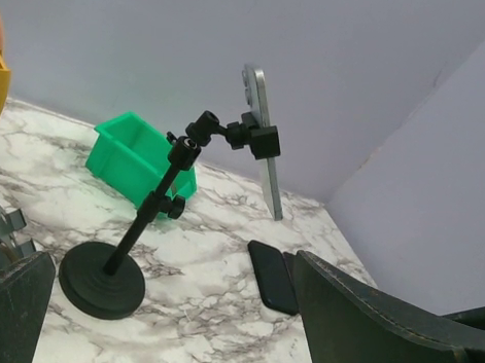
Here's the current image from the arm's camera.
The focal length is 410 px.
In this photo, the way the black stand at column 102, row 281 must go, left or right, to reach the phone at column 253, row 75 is right.
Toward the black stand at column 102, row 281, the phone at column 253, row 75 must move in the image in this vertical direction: down.
